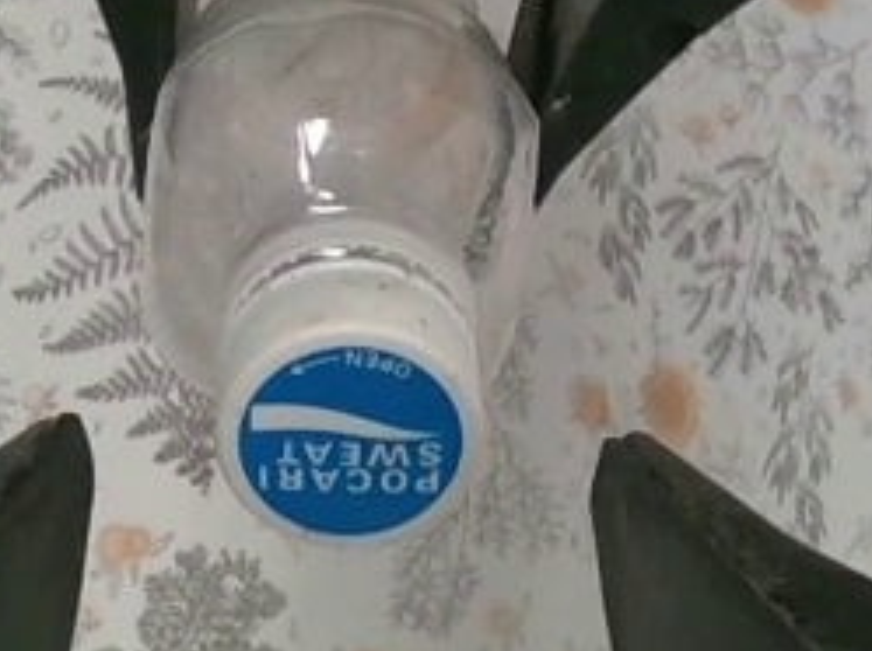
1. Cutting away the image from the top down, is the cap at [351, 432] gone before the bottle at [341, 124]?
no
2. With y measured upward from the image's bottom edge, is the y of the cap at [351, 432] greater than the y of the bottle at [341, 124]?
no
